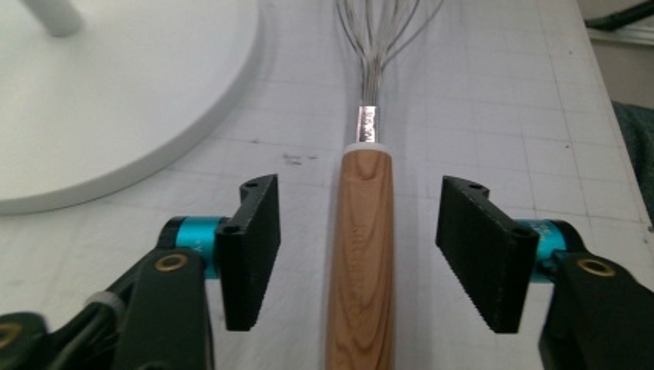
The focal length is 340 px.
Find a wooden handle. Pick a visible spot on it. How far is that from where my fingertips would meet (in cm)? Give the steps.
Where the fingertips would meet: at (355, 207), depth ~ 11.4 cm
Wooden handle: at (361, 289), depth ~ 11.7 cm
Ahead = object depth - fingertip depth = 11.7 - 11.4 = 0.3 cm
Right of the fingertips ~ 0.2 cm
Down from the fingertips ~ 2.9 cm
Distance = sqrt(ahead**2 + right**2 + down**2) = sqrt(0.3**2 + 0.2**2 + 2.9**2) = 2.9 cm
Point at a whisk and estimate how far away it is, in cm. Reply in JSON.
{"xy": [375, 26], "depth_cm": 20.2}
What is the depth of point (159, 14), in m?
0.187
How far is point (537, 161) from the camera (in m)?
0.164
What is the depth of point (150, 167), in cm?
15.3
